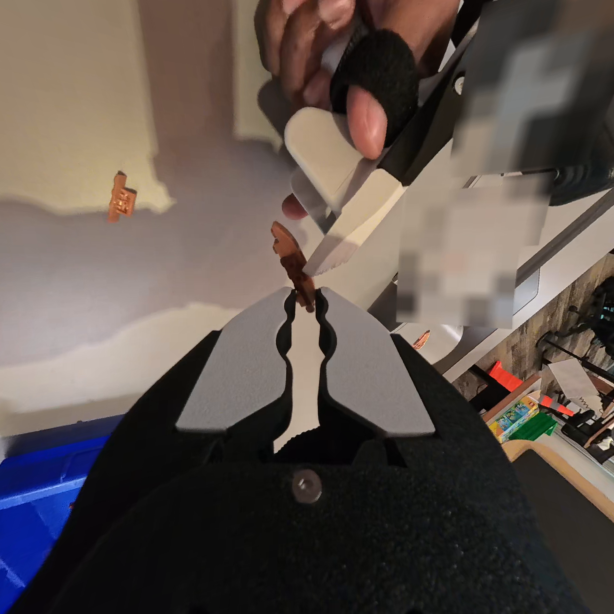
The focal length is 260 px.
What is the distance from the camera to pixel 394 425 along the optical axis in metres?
0.07

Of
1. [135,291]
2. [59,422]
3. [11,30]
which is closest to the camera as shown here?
[11,30]

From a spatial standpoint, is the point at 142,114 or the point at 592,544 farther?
the point at 592,544

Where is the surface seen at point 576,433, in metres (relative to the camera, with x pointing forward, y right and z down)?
(4.211, 4.410, 2.068)

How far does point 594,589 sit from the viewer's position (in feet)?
1.02

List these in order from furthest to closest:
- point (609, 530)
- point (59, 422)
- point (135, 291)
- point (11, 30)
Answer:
point (609, 530) > point (59, 422) > point (135, 291) > point (11, 30)

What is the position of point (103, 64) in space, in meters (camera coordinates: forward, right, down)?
(0.140, -0.111, -0.132)

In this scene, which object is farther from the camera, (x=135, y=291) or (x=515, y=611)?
(x=135, y=291)

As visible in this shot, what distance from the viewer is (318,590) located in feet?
0.13

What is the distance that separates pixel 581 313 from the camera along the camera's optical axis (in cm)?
319.8

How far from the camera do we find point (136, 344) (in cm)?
22.8

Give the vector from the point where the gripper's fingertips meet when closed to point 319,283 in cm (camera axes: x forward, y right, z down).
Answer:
(13.3, 1.5, -1.7)

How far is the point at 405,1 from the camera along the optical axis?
9.8 cm

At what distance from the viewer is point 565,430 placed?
4493mm

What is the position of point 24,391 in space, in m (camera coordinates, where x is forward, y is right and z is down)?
(0.209, -0.230, 0.069)

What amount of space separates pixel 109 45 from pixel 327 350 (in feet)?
0.65

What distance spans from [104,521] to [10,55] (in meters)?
0.21

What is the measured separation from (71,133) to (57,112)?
0.01 metres

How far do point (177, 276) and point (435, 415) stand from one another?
0.21 m

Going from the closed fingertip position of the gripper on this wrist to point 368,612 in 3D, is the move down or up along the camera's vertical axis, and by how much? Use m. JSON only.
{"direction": "down", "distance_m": 0.052}

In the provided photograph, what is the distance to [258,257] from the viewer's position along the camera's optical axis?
0.23 m

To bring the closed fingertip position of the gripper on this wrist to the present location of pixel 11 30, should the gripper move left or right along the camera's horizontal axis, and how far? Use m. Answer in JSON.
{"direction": "left", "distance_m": 0.141}

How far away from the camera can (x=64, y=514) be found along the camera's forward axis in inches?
11.51

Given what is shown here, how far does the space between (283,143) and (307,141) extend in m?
0.10

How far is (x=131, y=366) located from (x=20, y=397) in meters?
0.08

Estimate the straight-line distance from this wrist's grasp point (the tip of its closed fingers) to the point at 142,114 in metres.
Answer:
0.15

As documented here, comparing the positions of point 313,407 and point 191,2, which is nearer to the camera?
point 191,2
